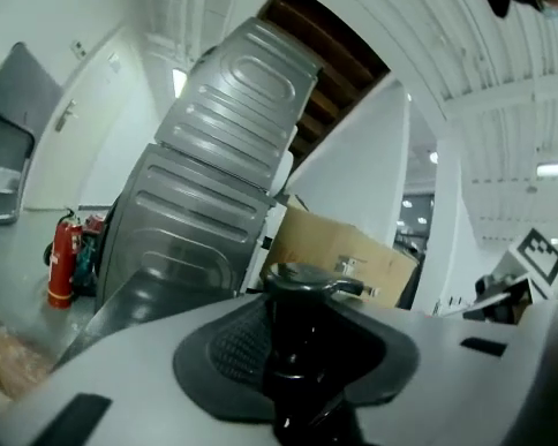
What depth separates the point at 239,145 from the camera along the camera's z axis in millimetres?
613

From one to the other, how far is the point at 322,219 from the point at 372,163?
979 millimetres

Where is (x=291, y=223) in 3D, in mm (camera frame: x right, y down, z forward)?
(60, 0, 866)

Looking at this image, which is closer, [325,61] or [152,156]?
[152,156]

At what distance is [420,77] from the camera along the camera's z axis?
0.940 m

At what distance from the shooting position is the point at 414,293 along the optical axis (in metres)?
1.361

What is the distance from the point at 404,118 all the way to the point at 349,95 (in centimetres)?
62.2

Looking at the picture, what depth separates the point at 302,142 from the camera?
6.432ft

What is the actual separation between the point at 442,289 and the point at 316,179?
170.4 centimetres

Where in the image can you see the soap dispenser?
(307,285)

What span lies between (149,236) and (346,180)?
149.9cm

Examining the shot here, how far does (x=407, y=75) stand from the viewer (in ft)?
3.232

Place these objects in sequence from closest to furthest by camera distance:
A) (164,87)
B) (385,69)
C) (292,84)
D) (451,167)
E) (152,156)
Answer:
(152,156)
(292,84)
(385,69)
(451,167)
(164,87)

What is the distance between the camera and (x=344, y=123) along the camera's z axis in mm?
1677

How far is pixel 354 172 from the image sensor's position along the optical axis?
4.698 feet

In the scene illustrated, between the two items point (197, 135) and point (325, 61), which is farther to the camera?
point (325, 61)

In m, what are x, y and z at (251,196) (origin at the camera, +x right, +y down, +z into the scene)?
(-0.104, -0.100, 0.654)

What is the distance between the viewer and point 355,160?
1.464 m
